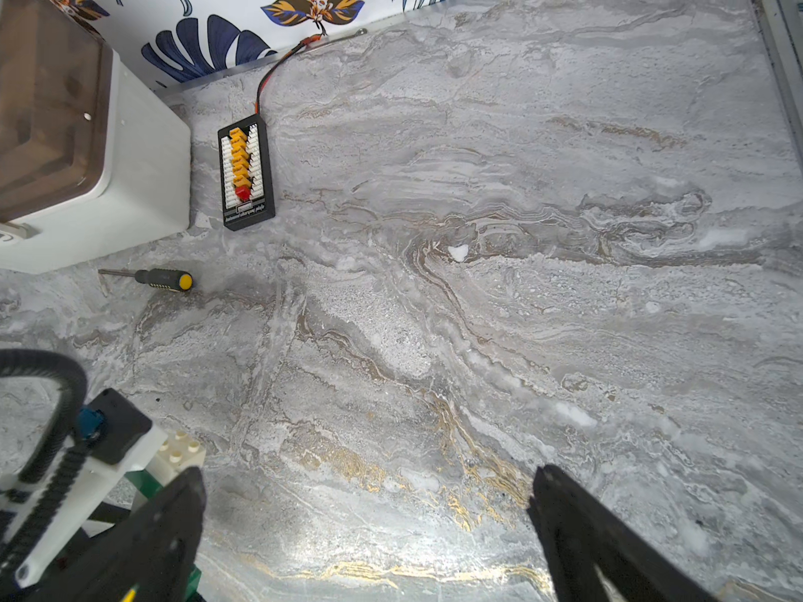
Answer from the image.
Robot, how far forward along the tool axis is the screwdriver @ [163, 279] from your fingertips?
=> approximately 33.5 cm
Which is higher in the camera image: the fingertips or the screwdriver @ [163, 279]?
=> the screwdriver @ [163, 279]
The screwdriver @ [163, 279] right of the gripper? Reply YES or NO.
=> NO
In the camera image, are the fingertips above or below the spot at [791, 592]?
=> above
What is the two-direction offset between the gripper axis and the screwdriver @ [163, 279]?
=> 27.7 cm to the left, 9.1 cm down
